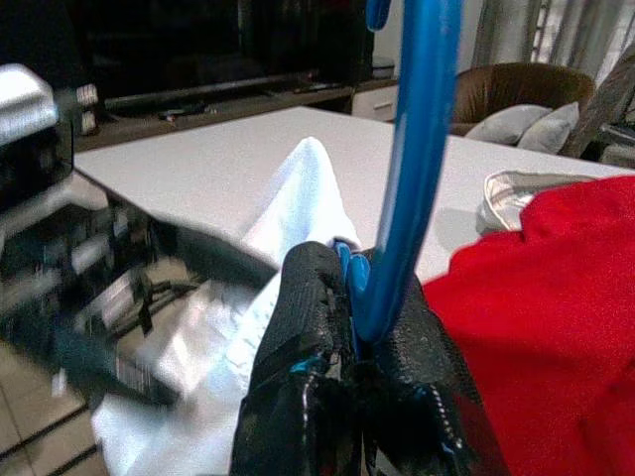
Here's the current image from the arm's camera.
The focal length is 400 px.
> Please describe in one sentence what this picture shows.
A robotic gripper with black fingers holds a glossy blue object in front of a white table, with white and red fabric nearby and a living area in the background.
> Find out if the point at (125, 400) is farther than 6 centimetres from the camera
True or false?
True.
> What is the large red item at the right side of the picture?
A piece of red fabric.
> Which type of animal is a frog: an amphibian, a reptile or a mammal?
A frog is an amphibian.
